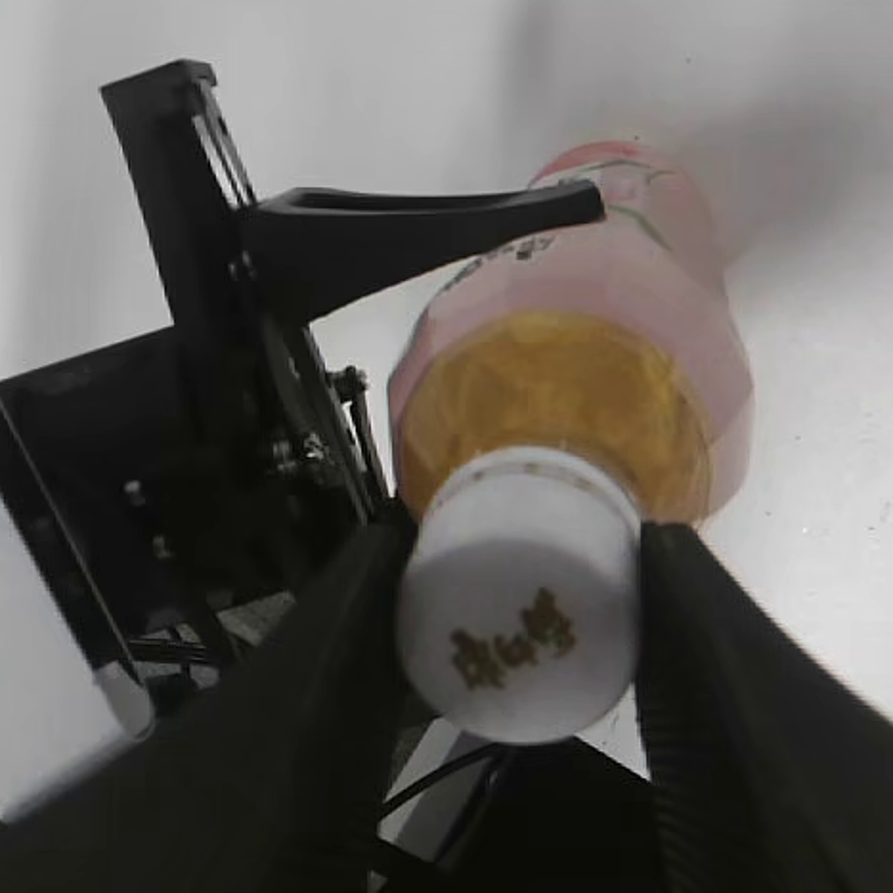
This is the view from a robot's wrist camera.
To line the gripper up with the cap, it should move 0.0 in to the left and 0.3 in up.
